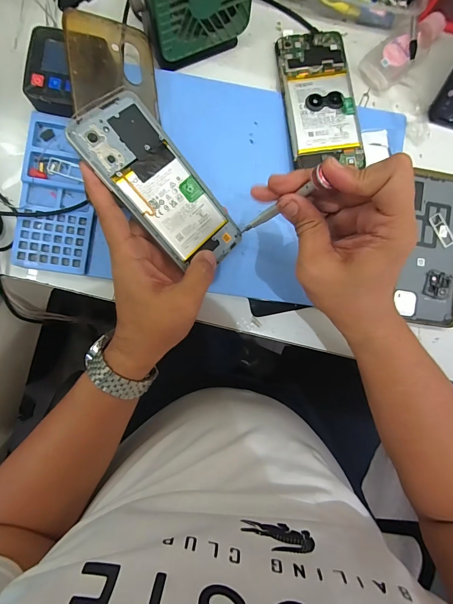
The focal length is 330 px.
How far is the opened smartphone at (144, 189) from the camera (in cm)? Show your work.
Edges: (93, 106), (220, 262)
Physical size parallel to the image plane ~ 17.9 cm
Apparent size = sqrt((220 - 93)**2 + (262 - 106)**2) = 201 px
Depth = focal length * physical size / apparent size = 330 * 17.9 / 201 = 29.4 cm
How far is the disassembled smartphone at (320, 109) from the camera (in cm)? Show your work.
Edges: (320, 31), (343, 164)
Physical size parallel to the image plane ~ 14.2 cm
Apparent size = sqrt((343 - 320)**2 + (164 - 31)**2) = 135 px
Depth = focal length * physical size / apparent size = 330 * 14.2 / 135 = 34.7 cm
